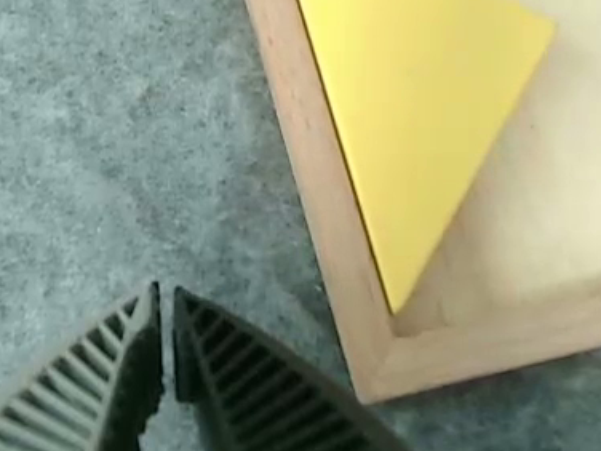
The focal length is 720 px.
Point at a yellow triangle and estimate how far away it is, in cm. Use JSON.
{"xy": [408, 59], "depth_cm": 13.8}
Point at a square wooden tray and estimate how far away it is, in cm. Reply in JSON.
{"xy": [312, 139], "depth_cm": 13.9}
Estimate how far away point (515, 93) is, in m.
0.134
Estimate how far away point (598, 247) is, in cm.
13.3
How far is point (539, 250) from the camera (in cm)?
13.4
